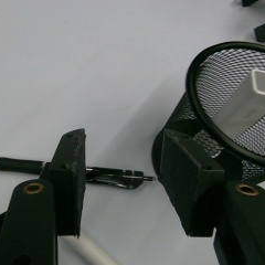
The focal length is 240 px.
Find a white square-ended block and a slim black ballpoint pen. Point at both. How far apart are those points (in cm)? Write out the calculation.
White square-ended block: at (257, 96), depth ≈ 14.3 cm
Slim black ballpoint pen: at (22, 166), depth ≈ 19.7 cm
Offset in the image plane ≈ 16.7 cm
Depth offset = 19.7 - 14.3 = 5.4 cm
Straight-line distance = sqrt(offset in the image plane^2 + depth offset^2) = sqrt(16.7^2 + 5.4^2) = 17.6 cm
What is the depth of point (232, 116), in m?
0.17
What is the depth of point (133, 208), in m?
0.20
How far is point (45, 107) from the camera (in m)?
0.24
